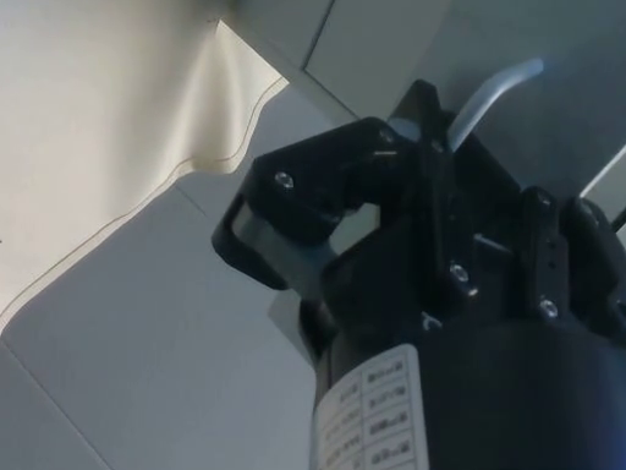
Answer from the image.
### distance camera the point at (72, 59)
50 cm

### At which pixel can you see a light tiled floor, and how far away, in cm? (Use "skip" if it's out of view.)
(115, 384), 129 cm

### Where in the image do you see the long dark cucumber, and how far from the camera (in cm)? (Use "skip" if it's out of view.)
skip

